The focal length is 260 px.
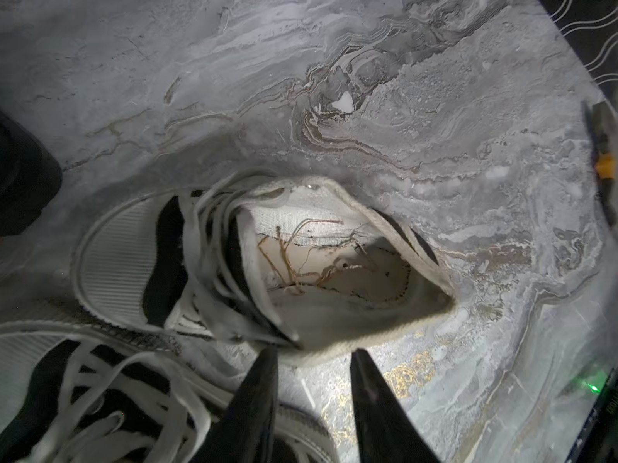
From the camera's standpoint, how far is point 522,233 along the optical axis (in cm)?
26.9

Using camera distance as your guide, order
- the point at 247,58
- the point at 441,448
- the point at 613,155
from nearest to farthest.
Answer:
the point at 247,58 → the point at 441,448 → the point at 613,155

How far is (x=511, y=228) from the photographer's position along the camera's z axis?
267 mm

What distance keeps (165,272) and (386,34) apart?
0.910 feet

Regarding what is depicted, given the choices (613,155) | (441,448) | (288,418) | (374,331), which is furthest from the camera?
(613,155)

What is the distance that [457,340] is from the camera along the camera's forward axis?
0.807ft

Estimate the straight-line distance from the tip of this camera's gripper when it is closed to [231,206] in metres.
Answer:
0.078

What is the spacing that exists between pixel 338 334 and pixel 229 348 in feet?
0.330

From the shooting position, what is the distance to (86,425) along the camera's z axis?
0.131 m

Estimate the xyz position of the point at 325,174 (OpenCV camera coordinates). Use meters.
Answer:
(0.014, -0.048, 0.225)

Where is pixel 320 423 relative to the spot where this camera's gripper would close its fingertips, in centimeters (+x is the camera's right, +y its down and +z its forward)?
(0.7, 9.7, 11.6)

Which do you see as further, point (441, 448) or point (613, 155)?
point (613, 155)

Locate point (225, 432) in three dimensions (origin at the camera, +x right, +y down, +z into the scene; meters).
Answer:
(-0.019, 0.044, 0.063)

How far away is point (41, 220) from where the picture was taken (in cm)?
18.0

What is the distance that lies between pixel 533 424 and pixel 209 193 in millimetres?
361

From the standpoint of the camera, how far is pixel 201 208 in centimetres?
13.7

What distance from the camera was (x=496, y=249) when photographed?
0.261 meters

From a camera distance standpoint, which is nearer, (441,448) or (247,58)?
(247,58)

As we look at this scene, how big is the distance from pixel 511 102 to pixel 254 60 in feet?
0.916

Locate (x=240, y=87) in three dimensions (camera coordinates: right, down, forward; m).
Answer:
(-0.057, -0.113, 0.213)

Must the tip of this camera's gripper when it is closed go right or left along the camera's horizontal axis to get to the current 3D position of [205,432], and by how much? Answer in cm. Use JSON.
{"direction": "left", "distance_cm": 5.0}

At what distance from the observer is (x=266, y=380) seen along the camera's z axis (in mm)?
83

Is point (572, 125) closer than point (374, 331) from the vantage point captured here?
No

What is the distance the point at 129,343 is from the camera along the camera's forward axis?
164 millimetres

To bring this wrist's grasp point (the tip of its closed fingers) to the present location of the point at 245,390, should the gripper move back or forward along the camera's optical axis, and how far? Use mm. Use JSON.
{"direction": "back", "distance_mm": 21}

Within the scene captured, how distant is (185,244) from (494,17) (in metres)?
0.390

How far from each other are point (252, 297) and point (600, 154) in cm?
42.5
